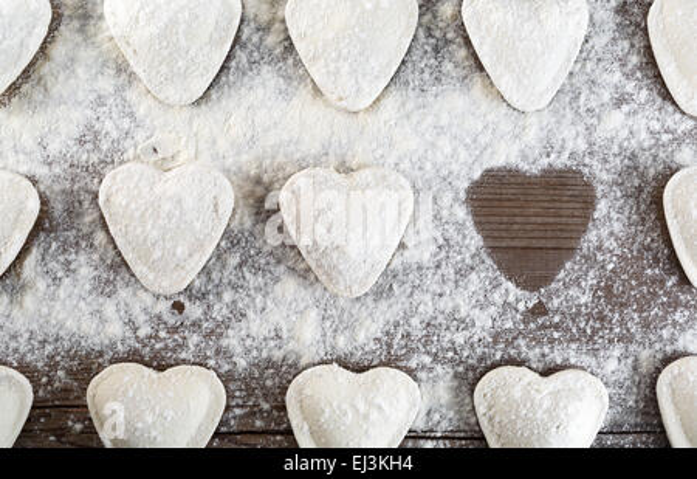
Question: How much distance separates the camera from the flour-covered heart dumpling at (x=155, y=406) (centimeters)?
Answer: The camera is 45.0 cm from the flour-covered heart dumpling at (x=155, y=406).

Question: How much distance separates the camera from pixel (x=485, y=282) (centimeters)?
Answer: The camera is 46.7 cm from pixel (x=485, y=282).

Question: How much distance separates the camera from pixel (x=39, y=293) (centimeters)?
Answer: The camera is 46.1 cm from pixel (x=39, y=293).

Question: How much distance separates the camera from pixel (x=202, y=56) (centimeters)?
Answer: The camera is 45.9 cm from pixel (x=202, y=56).

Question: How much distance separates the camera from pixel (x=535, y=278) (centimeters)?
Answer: The camera is 46.8 cm from pixel (x=535, y=278).

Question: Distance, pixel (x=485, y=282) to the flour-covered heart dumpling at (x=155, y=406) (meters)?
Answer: Straight line: 0.126 m.

